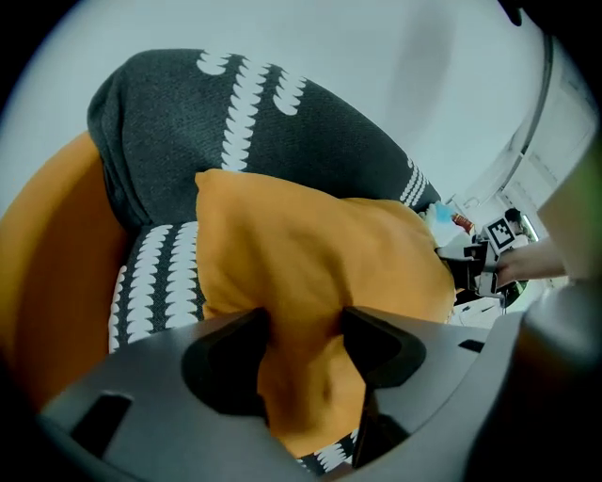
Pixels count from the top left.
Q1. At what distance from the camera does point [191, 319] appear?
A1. roughly 14.0 centimeters

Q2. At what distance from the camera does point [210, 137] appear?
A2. roughly 16.0 centimeters

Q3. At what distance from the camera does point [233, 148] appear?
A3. roughly 18.6 centimeters

